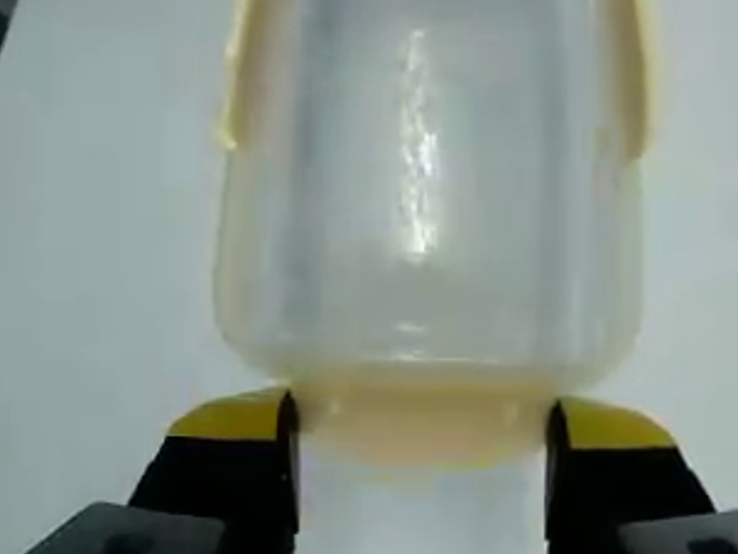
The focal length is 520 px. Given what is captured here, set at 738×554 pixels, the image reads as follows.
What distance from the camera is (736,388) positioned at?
7.46 inches

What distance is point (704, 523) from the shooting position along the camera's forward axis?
57mm

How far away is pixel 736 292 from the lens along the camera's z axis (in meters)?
0.191

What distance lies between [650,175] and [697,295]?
2.24 inches

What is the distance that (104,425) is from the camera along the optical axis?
212 millimetres

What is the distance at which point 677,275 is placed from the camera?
0.194 metres

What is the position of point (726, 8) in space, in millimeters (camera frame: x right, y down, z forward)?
(184, -129, 193)

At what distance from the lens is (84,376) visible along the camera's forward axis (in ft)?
0.701

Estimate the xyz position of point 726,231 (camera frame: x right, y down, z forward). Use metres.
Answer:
(0.158, -0.013, 0.192)

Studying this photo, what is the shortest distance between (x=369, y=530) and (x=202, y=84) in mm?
205

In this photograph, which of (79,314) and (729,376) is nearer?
(729,376)

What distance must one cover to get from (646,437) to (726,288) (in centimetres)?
14.8

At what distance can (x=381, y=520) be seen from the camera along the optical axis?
0.659ft

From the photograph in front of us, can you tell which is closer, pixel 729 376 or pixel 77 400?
pixel 729 376

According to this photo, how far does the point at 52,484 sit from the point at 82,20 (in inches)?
9.40

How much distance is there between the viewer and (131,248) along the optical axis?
0.701 feet

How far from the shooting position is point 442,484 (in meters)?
0.199

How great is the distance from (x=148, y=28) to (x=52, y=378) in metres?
0.176

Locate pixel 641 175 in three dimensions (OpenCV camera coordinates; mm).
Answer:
(115, -39, 196)

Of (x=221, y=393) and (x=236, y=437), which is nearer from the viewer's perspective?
(x=236, y=437)

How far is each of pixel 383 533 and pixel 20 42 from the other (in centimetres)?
30.8

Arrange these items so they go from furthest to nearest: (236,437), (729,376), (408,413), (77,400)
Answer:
(77,400) → (729,376) → (408,413) → (236,437)

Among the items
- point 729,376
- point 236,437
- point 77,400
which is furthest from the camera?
point 77,400
